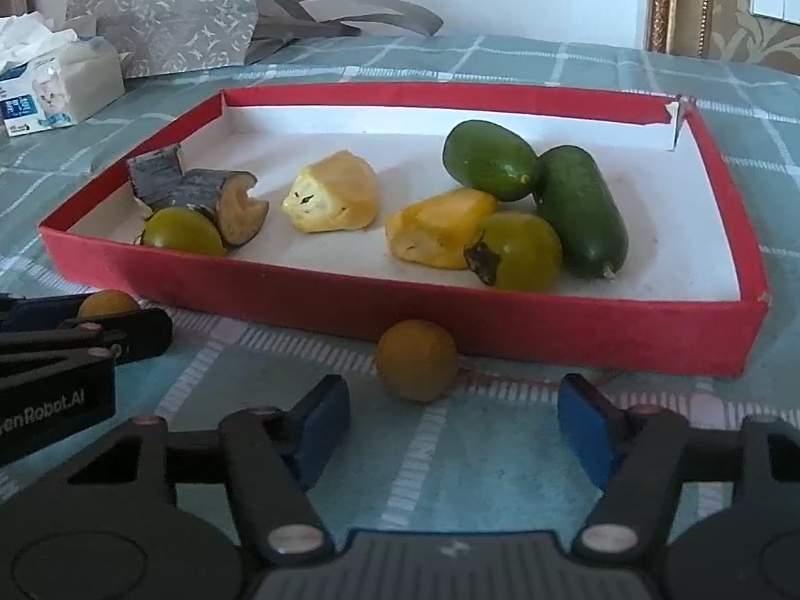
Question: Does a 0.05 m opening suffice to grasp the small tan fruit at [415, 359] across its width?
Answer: Yes

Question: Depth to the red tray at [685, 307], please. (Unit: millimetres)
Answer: That's 153 mm.

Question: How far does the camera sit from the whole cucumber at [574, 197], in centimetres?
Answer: I'd say 21 cm.

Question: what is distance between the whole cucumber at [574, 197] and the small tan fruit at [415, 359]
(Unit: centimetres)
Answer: Roughly 10 cm in a straight line.

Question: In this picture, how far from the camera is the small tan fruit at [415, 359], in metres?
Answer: 0.16 m or so.

